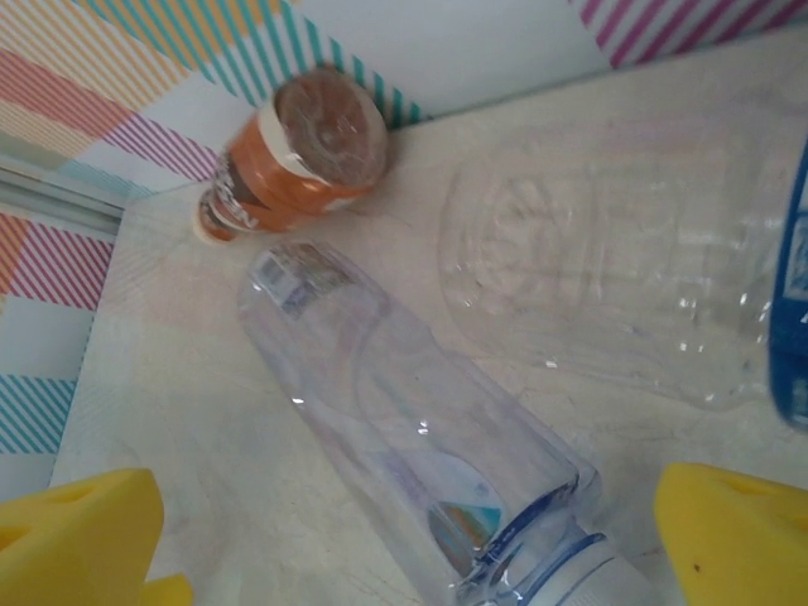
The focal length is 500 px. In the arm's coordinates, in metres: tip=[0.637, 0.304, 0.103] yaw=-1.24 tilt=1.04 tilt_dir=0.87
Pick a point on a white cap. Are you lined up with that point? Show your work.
White cap: at (596, 577)
Spot straight below the gripper: (508, 492)
Error right in the picture ≈ 0.016 m
Error up in the picture ≈ -0.017 m
Picture right, in the arm's axes = (cos(yaw), sin(yaw)) = (cos(-1.24), sin(-1.24)) = (0.325, -0.946)
Picture up, in the arm's axes = (-sin(yaw), cos(yaw)) = (0.946, 0.325)
Move = error right × picture right + error up × picture up = 0.016 × (0.325, -0.946) + (-0.017) × (0.946, 0.325) = (-0.011, -0.021) m
Goal = tip + move = (0.637, 0.304) + (-0.011, -0.021) = (0.626, 0.283) m
Distance to move = √((-0.011)² + (-0.021)²) = 0.024 m
Lined up (within 0.02 m)? 0.024 ≥ 0.02, so no
